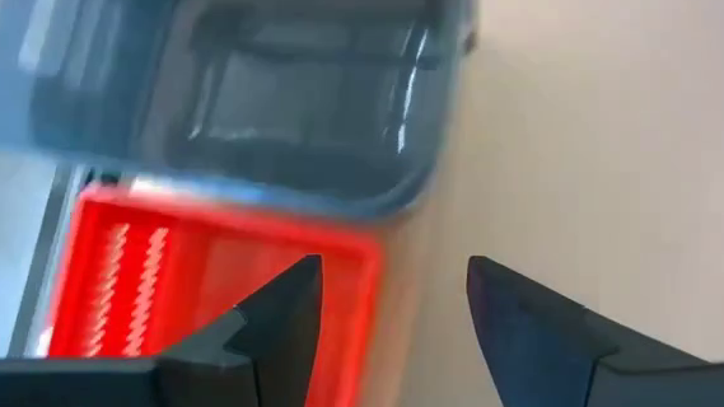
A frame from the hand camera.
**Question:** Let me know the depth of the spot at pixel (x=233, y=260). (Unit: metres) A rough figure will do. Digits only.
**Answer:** 0.27

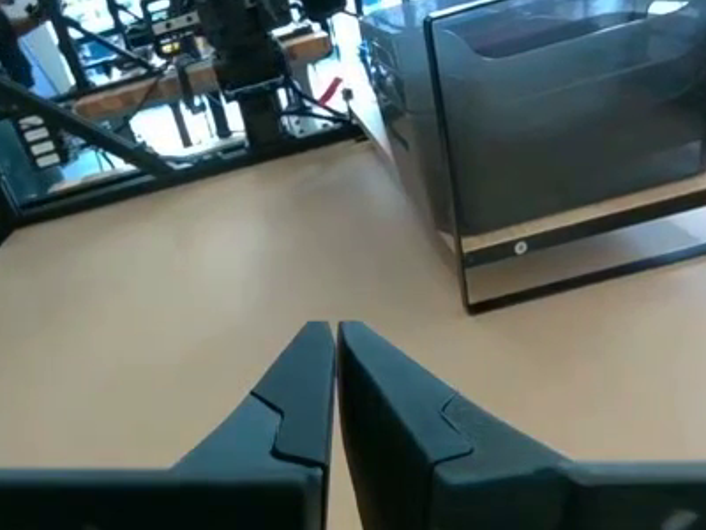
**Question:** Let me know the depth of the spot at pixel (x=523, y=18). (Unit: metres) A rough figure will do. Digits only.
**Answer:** 0.30

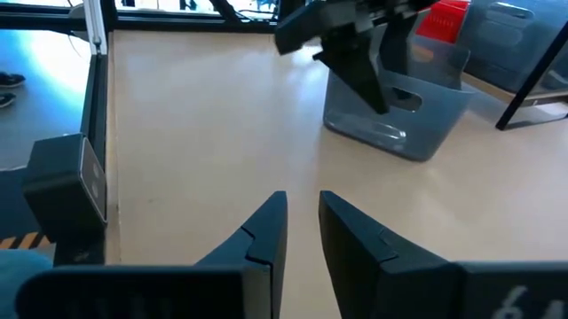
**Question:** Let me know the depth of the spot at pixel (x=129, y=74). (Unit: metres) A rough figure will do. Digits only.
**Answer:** 0.37

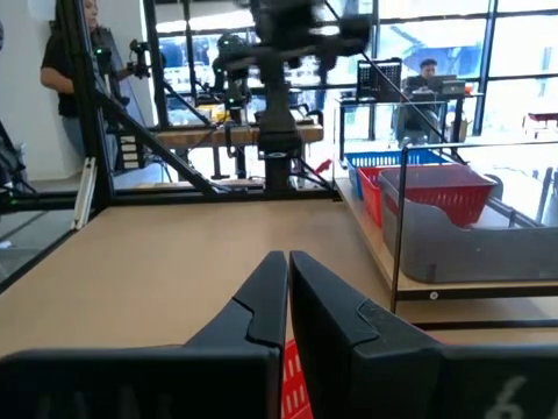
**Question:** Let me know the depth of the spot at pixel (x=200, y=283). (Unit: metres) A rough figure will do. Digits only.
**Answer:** 0.47

